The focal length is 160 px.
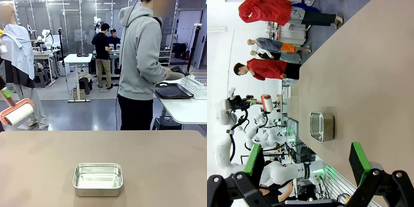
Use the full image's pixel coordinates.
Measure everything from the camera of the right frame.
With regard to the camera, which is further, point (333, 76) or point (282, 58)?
point (282, 58)

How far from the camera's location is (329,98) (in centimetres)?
69.5

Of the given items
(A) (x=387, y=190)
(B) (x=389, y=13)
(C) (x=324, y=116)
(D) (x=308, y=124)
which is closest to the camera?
(A) (x=387, y=190)

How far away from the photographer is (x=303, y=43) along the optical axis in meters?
4.12

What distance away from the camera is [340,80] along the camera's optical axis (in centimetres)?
59.8

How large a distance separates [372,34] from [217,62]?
474.5 cm

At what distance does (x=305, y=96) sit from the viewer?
1087 mm

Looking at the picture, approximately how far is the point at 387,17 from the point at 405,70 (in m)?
0.16

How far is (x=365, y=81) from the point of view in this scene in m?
0.45

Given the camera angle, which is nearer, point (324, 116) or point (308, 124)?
point (324, 116)

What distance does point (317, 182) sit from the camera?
1048 millimetres

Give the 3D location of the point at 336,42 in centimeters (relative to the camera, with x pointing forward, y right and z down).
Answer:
(62.7, 10.9, -25.9)

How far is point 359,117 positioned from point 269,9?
2180 millimetres

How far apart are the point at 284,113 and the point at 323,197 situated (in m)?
3.65

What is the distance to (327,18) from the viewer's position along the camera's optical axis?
2286 millimetres

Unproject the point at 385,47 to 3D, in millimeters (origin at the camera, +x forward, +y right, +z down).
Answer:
(356, 195, -146)

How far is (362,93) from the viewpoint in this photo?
46.5 cm
